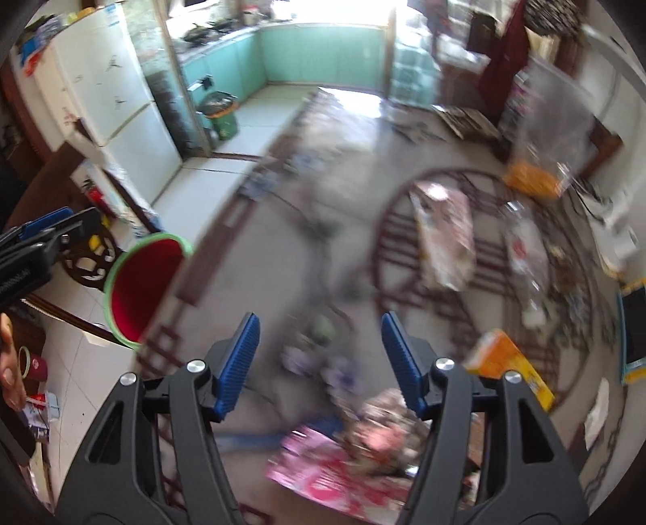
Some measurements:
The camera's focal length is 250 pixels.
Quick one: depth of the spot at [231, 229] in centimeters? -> 33.6 cm.
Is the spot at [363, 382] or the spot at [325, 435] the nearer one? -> The spot at [325, 435].
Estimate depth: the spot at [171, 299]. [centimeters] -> 28.4 cm.
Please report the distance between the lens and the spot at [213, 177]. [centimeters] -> 151.5 cm.
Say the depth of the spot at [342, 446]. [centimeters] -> 18.2 cm.
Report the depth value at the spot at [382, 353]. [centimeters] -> 24.3 cm.
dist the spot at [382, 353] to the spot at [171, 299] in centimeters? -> 27.1 cm.
